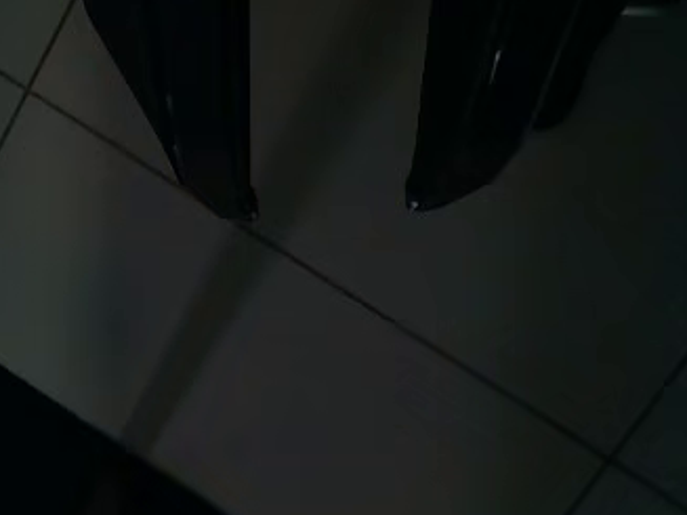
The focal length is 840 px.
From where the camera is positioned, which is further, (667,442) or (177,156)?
(667,442)

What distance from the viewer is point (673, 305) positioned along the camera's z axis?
0.72 metres

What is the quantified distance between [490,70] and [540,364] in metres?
0.69

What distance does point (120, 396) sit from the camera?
0.78 meters

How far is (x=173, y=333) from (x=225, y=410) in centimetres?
8.8

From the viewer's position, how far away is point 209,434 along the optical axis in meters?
0.78

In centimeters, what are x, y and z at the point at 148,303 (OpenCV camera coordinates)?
(-18.4, 4.4, 77.5)

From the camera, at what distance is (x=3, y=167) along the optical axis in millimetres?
786

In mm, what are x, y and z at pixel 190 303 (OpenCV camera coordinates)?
(-143, 43, 770)

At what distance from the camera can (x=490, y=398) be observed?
0.74m

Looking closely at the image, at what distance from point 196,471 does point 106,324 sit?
16.5 cm

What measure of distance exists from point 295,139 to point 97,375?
294mm

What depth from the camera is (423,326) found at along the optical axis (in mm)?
746

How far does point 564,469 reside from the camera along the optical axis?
0.74m

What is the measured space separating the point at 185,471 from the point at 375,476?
180 millimetres

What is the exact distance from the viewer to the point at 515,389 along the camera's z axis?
743 millimetres

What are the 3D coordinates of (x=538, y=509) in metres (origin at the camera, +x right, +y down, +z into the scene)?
(0.173, 0.225, 0.750)

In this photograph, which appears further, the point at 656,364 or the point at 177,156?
the point at 656,364

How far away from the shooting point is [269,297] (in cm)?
76.0

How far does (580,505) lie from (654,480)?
0.215ft

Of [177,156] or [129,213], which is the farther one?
[129,213]
